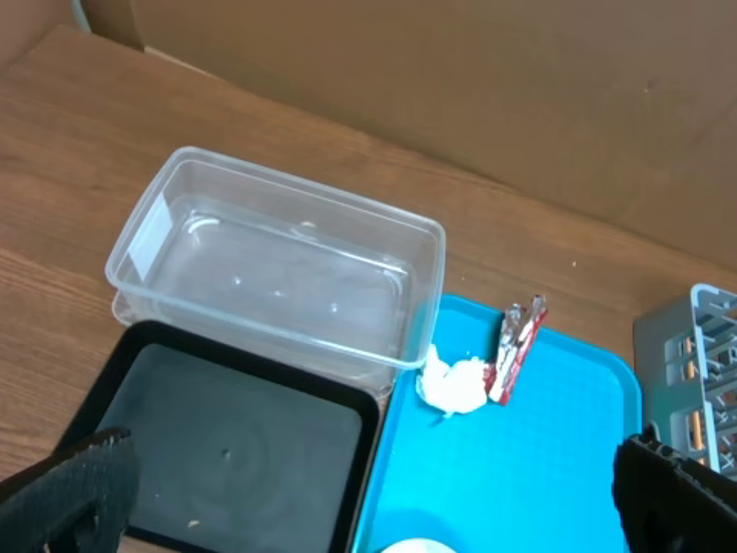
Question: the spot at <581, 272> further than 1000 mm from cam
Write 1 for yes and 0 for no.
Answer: 0

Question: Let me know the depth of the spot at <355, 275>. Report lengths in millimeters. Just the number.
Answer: 627

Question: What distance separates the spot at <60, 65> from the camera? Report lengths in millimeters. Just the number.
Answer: 701

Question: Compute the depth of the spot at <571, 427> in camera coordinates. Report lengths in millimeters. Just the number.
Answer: 586

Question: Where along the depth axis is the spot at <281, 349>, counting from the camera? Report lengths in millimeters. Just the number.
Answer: 488

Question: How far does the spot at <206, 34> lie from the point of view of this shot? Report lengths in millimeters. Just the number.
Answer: 706

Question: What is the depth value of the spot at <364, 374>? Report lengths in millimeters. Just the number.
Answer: 502

